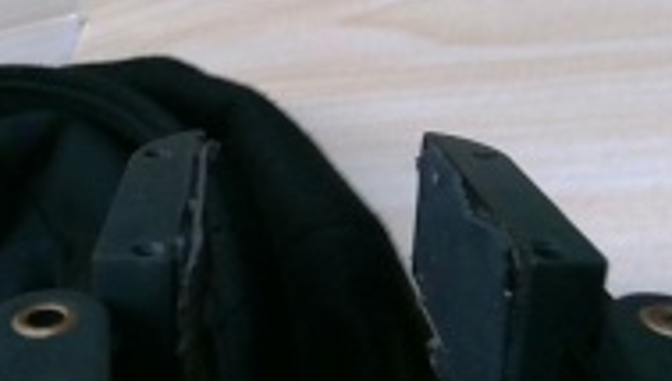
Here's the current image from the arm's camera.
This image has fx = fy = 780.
### Need depth of the surface at (158,233) from the camera. Measure in cm. Tell me briefly.
The depth is 7.8 cm.

### Give me the range from the camera to the surface at (528,226). Measure in cm. Tell me briefly.
It's 8.1 cm away.

### The surface at (158,233) is how far from the surface at (385,83)? Measure in cm. Tell me briefly.
Around 15.2 cm.

### Tell me the distance from the viewpoint to the surface at (172,308). Measure in cm. Tell me briefly.
That's 7.5 cm.

### Tell me which of the surface at (385,83) and the surface at (627,315) is more distant from the lens. Tell me briefly.
The surface at (385,83) is deeper.

### distance from camera to the surface at (385,176)? Measure in cm. Tell me briefly.
I'd estimate 20.5 cm.

### Compute the depth of the surface at (435,101) in camera coordinates. Measure in cm. Tell me briefly.
21.3 cm.

